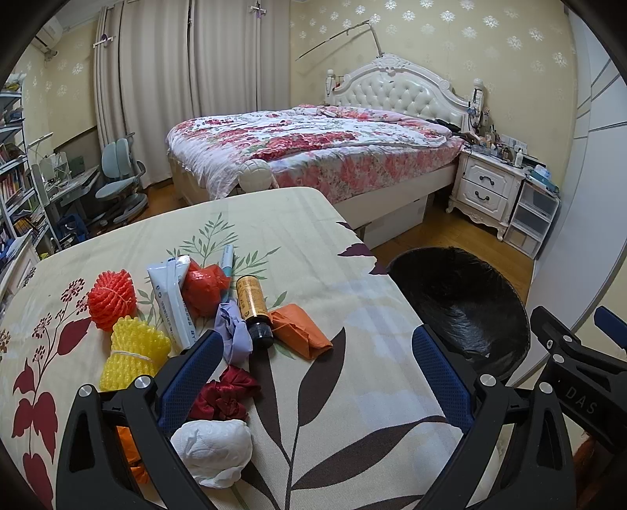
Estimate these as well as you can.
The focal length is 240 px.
**I'm trying to figure out if the white tissue wad seen at column 213, row 450 or the red crumpled bag seen at column 206, row 288 is closer to the camera. Which?**
the white tissue wad

**So how much further back is the bed seen at column 313, row 153 than the dark red cloth seen at column 225, row 394, then?**
0.598 meters

**Guess how far the orange paper wad seen at column 299, row 329 is from the lens.**
0.180 meters

**How much distance separates the camera from the desk chair seen at column 117, row 181?**
1.686 meters

**Could you estimate how far the white wrapper seen at column 174, row 302 is from the camera?**
0.162 meters

**Along the viewing direction, how far away is the purple scrap seen at column 234, row 334?**
0.162 meters

**Looking at this photo, is the leaf-patterned table seen at column 313, row 243 or point column 259, row 116 farther from where the picture was taken?**
point column 259, row 116

**Can you tell how far point column 452, row 228 is from the camera?**
1.526 meters

